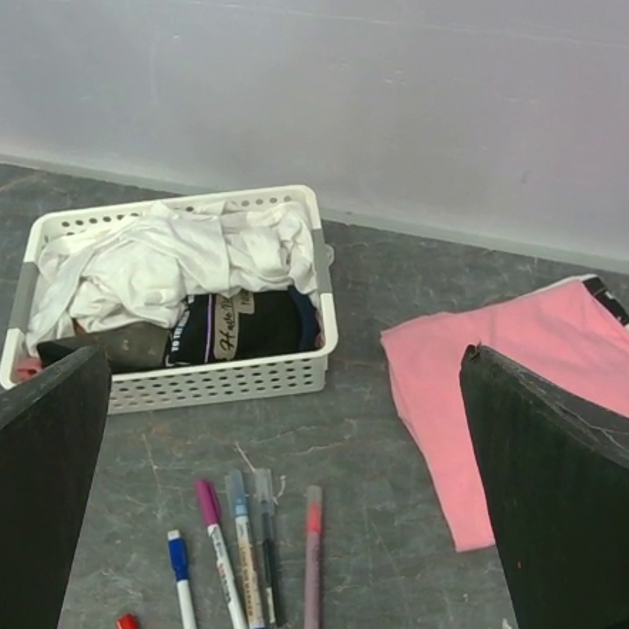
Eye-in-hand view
1. lateral delta fingertips to the blue cap at 180,561
[millimeters]
Left by 89 mm
2. Distance of the white pen at 238,494 from the gripper fingertips in millimeters?
~416 mm
3. With 35 mm more along my pointing direction, would I still be short of the blue cap at 180,561?
Yes
